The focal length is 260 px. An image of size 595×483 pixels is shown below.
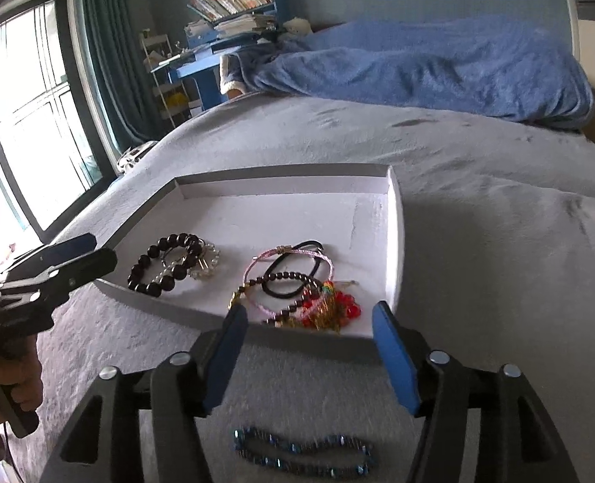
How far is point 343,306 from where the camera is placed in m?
0.163

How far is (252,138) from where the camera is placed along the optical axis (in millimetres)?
524

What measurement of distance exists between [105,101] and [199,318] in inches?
80.90

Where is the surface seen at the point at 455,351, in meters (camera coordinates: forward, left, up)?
(0.131, -0.099, -0.069)

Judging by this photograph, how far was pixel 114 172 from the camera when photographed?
67.72 inches

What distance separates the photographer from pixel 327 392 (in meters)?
0.132

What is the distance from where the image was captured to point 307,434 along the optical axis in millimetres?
114

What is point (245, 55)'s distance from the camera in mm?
850

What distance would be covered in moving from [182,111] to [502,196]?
231.7 cm

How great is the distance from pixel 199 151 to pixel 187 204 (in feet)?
0.840

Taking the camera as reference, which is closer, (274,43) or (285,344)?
(285,344)

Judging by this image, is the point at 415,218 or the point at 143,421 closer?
the point at 143,421

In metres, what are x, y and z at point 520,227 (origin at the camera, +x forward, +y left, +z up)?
(0.196, -0.230, 0.015)

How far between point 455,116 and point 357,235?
0.535 m

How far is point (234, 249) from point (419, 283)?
0.548 feet

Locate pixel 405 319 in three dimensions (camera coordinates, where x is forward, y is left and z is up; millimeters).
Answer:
(159, -73, -52)

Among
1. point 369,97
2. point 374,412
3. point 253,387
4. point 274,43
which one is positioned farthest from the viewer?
point 274,43

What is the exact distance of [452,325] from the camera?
0.478 ft

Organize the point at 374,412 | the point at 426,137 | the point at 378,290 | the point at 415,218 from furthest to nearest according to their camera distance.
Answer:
the point at 426,137 → the point at 415,218 → the point at 378,290 → the point at 374,412

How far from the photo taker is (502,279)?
0.160 meters

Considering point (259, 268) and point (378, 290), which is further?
point (259, 268)

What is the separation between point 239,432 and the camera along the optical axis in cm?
11.6

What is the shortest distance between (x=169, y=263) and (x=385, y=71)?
82.2 cm
